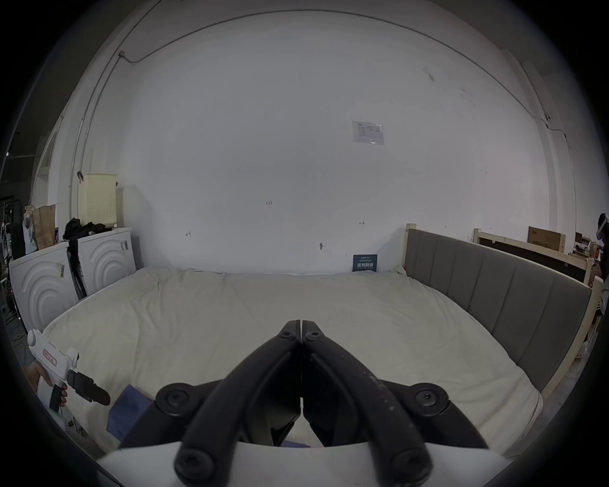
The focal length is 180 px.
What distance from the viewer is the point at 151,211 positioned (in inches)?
45.03

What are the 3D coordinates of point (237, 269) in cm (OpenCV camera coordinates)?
(-48.0, 18.4, 121.9)

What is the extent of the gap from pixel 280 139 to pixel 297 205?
0.470 m

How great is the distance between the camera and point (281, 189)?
112.4 cm

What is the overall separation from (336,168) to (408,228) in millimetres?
628

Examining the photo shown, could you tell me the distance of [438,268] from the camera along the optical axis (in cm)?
73.0

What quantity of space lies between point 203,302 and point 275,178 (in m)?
0.845

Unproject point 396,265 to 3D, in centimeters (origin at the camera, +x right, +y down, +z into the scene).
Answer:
(67.0, 15.5, 121.2)

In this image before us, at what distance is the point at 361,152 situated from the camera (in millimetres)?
1077

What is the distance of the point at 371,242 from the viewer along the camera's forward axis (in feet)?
3.892

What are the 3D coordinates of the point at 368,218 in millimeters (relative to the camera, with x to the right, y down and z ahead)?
(430, -170, 1158)

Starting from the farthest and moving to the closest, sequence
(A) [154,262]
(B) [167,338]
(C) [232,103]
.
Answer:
1. (A) [154,262]
2. (C) [232,103]
3. (B) [167,338]

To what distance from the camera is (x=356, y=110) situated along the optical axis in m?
1.015

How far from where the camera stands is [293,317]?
25.97 inches

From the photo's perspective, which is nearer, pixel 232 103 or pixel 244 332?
pixel 244 332

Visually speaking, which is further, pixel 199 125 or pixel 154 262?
pixel 154 262

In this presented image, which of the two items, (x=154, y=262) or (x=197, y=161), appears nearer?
(x=197, y=161)

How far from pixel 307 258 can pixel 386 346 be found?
2.642 ft

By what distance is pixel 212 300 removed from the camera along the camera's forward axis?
74.7cm

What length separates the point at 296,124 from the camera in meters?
1.041

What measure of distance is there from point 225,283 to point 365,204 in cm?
100.4

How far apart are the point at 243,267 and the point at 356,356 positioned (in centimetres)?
97.9

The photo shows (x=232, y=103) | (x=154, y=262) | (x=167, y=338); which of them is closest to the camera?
(x=167, y=338)
